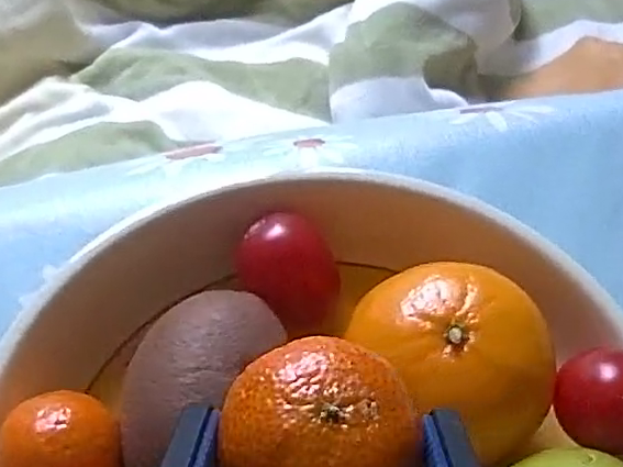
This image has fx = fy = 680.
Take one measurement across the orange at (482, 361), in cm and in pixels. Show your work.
Actual size ~ 5.5 cm
Edge pixels: (395, 274), (542, 421)
Size in pixels = sqrt((542 - 395)**2 + (421 - 274)**2) = 208 px
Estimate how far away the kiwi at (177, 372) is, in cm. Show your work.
Actual size ~ 5.1 cm
Edge pixels: (121, 428), (255, 296)
Size in pixels = sqrt((255 - 121)**2 + (428 - 296)**2) = 188 px
Depth = focal length * actual size / size in pixels = 680 * 5.1 / 188 = 18.4 cm
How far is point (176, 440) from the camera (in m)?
0.104
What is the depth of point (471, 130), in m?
0.277
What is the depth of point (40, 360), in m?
0.178
